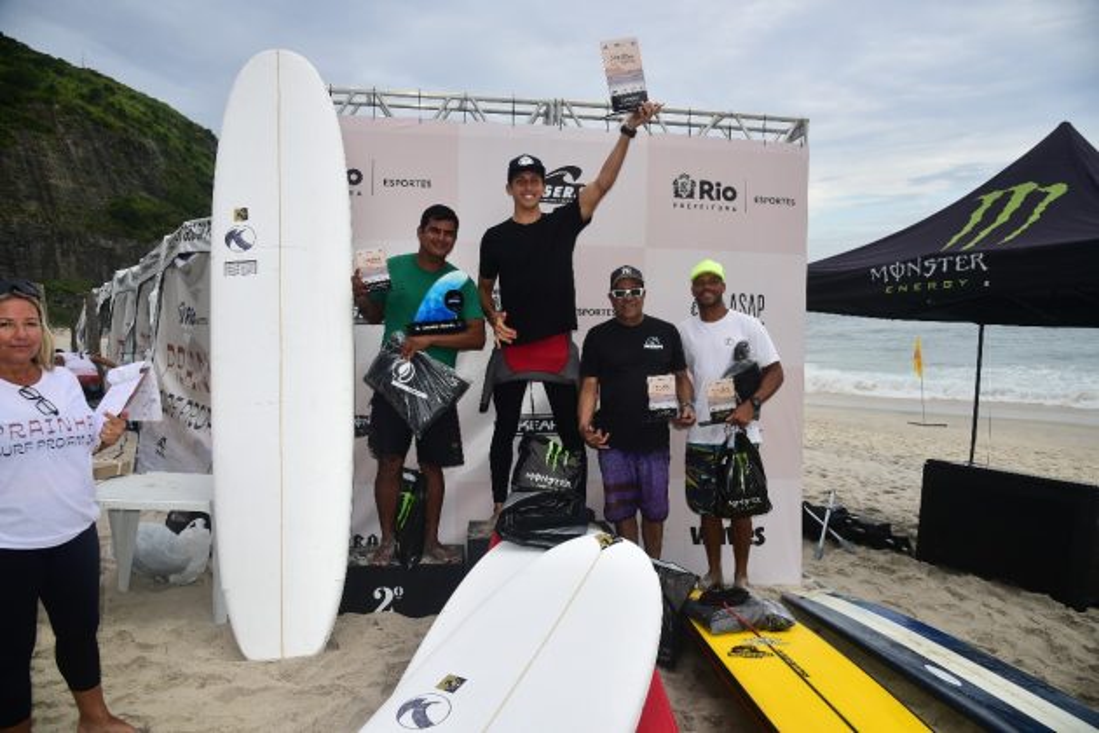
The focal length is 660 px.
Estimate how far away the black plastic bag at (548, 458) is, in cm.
296.5
